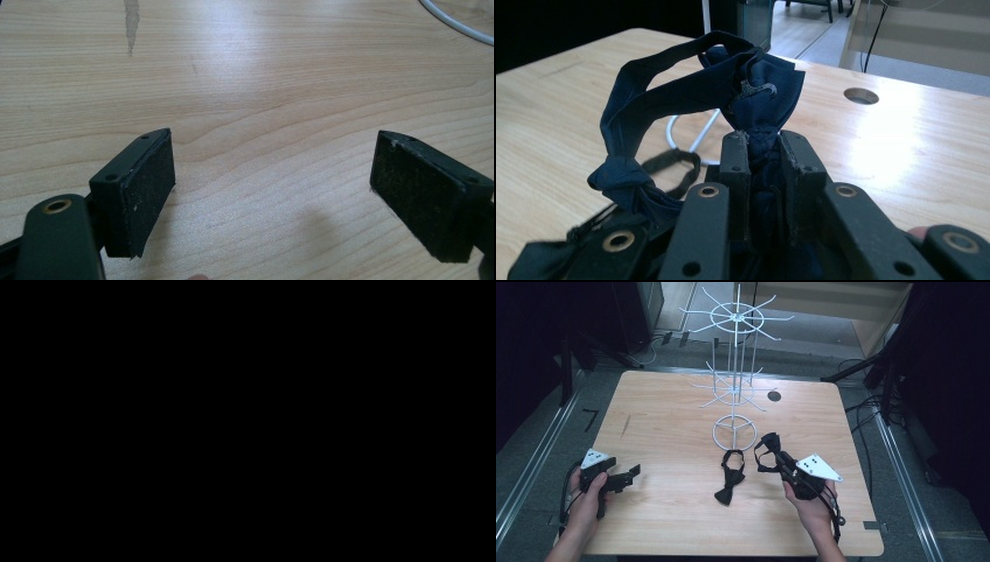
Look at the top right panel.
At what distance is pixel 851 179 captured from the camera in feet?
0.82

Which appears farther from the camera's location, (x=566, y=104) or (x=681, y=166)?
(x=566, y=104)

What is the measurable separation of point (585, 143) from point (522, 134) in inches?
3.32

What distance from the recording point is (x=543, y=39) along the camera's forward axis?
3.254 feet

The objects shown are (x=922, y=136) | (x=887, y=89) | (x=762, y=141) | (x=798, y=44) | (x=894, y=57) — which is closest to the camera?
(x=762, y=141)

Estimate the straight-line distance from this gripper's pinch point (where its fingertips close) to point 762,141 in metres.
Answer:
0.006

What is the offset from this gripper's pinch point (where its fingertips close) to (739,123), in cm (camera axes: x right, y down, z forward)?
(-1.1, -1.4, 1.6)

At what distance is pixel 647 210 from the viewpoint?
0.405ft

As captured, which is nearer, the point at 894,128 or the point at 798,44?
the point at 894,128

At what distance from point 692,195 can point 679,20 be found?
1526mm

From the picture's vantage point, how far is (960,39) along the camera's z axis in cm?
113.8

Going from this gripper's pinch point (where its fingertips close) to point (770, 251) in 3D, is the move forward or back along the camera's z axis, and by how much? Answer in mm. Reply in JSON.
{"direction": "back", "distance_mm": 22}

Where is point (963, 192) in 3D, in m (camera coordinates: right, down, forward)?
(0.209, 0.049, 0.238)

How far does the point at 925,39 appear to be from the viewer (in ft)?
3.91

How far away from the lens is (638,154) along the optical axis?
0.28 meters

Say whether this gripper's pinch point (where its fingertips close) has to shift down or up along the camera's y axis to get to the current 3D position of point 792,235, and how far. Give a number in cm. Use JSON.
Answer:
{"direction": "down", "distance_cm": 2.6}

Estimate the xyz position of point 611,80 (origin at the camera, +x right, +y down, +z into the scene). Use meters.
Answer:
(-0.212, -0.097, 0.409)

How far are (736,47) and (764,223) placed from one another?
0.10 metres

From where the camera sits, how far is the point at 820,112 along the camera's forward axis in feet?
1.11

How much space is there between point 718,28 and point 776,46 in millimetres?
1025

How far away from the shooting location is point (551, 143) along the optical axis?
0.29m

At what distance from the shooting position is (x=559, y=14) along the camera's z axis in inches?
40.01

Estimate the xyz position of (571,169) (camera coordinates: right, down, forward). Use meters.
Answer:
(-0.175, 0.031, 0.257)

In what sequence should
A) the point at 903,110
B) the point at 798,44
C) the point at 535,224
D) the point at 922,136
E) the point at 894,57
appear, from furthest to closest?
the point at 798,44
the point at 894,57
the point at 903,110
the point at 922,136
the point at 535,224

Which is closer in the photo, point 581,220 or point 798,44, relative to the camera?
point 581,220

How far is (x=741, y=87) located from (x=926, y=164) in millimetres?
245

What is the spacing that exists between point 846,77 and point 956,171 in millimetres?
216
